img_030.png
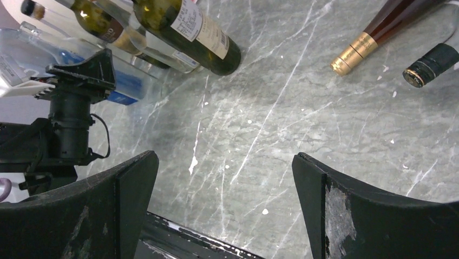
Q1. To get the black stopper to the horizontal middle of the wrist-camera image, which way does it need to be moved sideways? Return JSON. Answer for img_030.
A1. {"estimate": "left"}

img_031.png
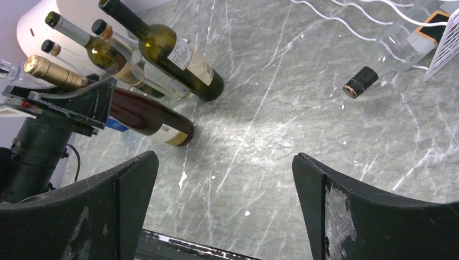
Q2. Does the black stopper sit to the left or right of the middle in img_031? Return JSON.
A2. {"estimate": "left"}

